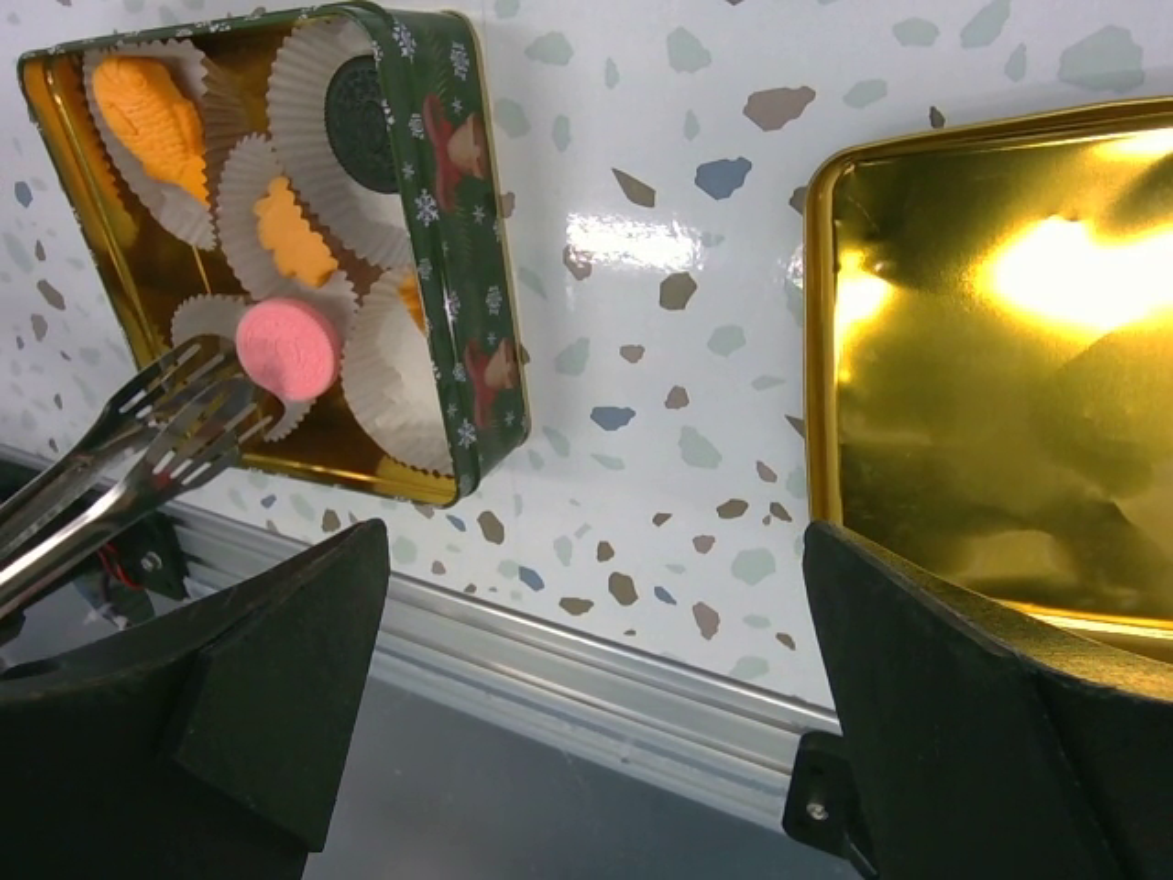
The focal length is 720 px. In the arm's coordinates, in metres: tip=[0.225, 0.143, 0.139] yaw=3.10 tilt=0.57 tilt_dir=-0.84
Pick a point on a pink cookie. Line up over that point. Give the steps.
Pink cookie: at (286, 347)
Where the gripper would land: (749, 347)
Gap right in the picture ≈ -0.188 m
Gap up in the picture ≈ -0.017 m
Picture right, in the arm's axes = (cos(yaw), sin(yaw)) = (cos(3.10), sin(3.10)) = (-0.999, 0.042)
Picture up, in the arm's axes = (-sin(yaw), cos(yaw)) = (-0.042, -0.999)
Move = gap right · picture right + gap up · picture up = -0.188 · (-0.999, 0.042) + (-0.017) · (-0.042, -0.999) = (0.189, 0.009) m
Target = tip + move = (0.225, 0.143) + (0.189, 0.009) = (0.414, 0.152) m
Distance to move = √(0.189² + 0.009²) = 0.189 m
Lined up to begin with (within 0.02 m)? 0.189 ≥ 0.02, so no
